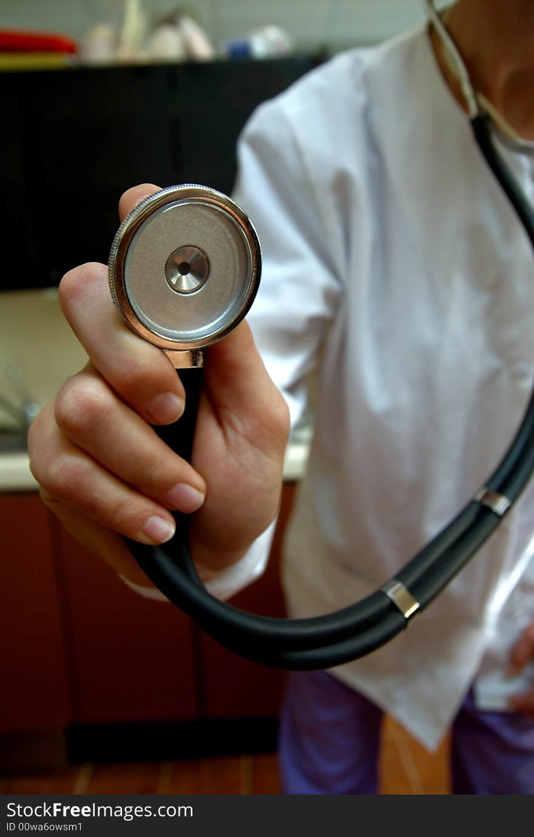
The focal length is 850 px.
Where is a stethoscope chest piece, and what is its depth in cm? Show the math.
Location: (184, 268)
Edge pixels: (165, 350), (202, 186)
Span in the image = √((202 - 165)² + (350 - 186)²) = 168 px
Physical span ≈ 4.6 cm
Distance from the camera = focal length × physical span / span in the image = 850 × 4.6 / 168 = 23.3 cm
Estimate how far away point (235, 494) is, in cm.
28.7
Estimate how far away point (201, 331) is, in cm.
23.8
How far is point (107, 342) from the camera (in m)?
0.25
